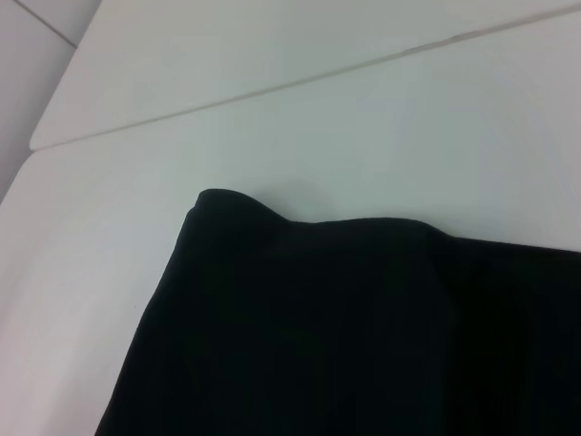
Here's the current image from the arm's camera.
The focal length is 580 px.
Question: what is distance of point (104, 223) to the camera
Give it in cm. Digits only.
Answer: 52.3

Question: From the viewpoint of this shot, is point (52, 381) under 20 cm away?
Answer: no

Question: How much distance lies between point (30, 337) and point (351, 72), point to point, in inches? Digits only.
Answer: 13.8

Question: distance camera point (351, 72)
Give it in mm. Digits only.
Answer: 402

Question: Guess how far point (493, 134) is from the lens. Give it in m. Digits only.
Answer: 0.301

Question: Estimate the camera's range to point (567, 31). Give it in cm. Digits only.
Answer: 30.4

